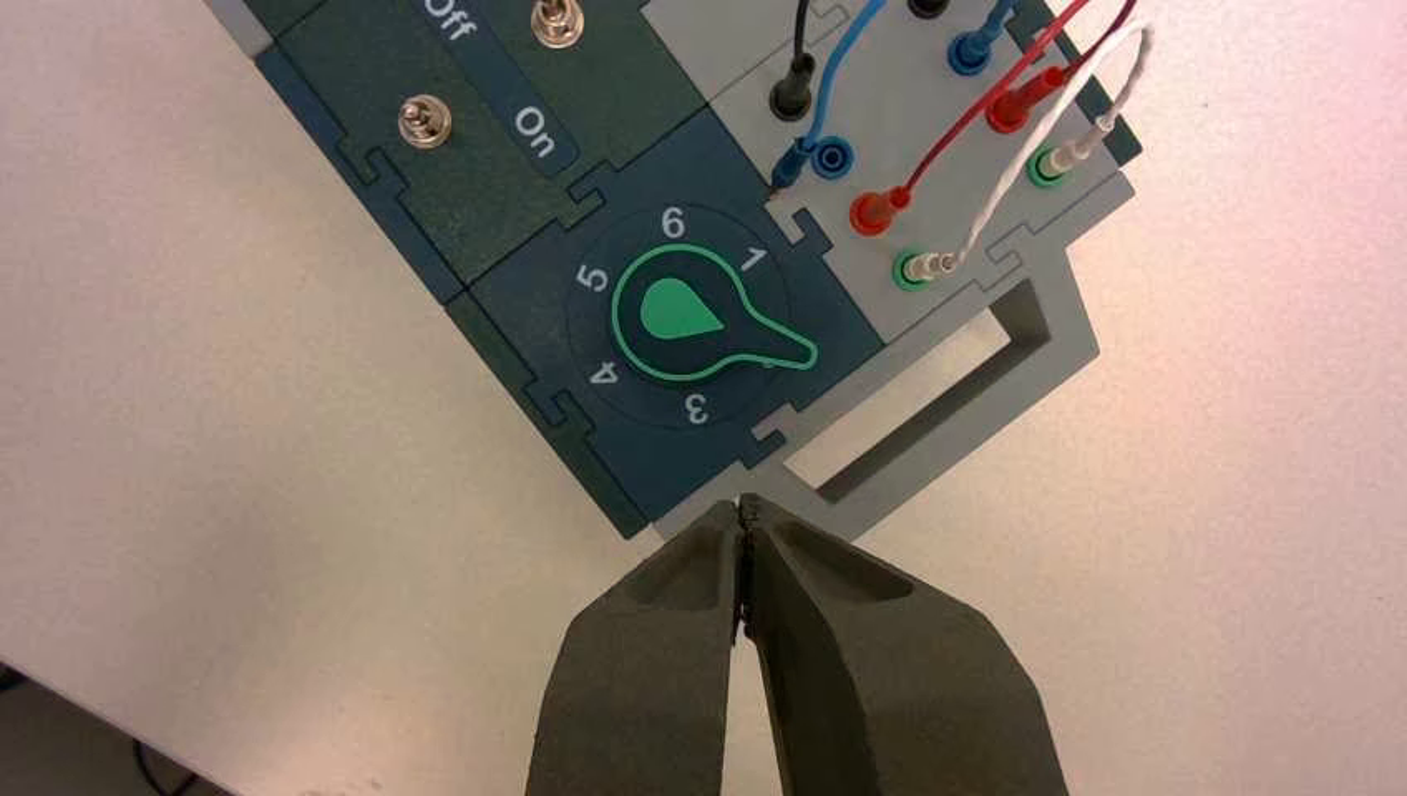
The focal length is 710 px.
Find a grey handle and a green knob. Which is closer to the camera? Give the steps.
Grey handle: pixel (964, 395), depth ≈ 24.9 cm
Green knob: pixel (686, 319), depth ≈ 21.3 cm
Compare the depths: 21.3 < 24.9
Answer: green knob
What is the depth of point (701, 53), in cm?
22.8
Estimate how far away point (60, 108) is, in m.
0.306
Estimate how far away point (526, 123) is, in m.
0.228
